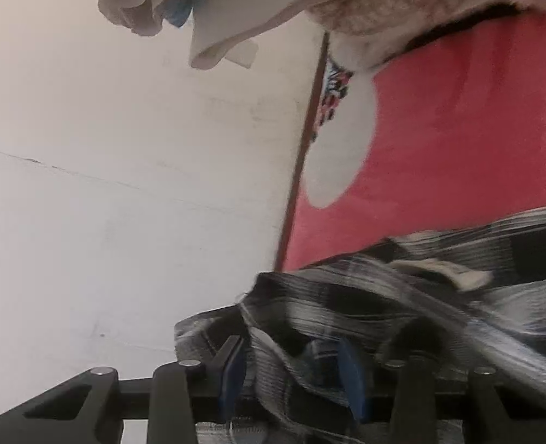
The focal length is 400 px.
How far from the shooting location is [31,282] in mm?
771

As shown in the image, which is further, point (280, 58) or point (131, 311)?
point (280, 58)

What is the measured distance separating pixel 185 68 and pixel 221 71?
102 millimetres

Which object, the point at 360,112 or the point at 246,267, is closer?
the point at 360,112

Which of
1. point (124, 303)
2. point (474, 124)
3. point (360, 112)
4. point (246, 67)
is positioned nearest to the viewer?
point (474, 124)

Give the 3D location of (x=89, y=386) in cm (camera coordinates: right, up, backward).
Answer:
(-4.1, -3.5, -7.7)

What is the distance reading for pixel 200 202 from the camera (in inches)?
39.29

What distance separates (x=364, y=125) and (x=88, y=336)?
808mm

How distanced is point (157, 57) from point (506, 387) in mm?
1025

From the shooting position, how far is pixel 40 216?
0.791m

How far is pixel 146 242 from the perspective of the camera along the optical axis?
92.2 cm

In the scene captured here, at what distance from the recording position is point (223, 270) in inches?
40.52

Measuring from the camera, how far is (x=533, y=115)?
0.557 feet

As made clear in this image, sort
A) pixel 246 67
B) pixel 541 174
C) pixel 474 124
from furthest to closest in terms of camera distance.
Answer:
pixel 246 67 > pixel 474 124 > pixel 541 174

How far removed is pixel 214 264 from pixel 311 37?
735mm

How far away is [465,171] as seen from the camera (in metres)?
0.203

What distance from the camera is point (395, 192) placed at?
0.249 m

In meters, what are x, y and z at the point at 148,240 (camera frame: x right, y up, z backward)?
(-0.294, -0.041, -0.926)

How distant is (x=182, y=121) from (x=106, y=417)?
964 mm

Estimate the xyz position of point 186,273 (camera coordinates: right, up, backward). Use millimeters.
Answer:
(-213, -126, -978)

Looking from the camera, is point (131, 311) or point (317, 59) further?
point (317, 59)

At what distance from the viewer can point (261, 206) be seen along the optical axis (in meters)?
1.080

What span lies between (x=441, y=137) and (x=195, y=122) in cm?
84.4
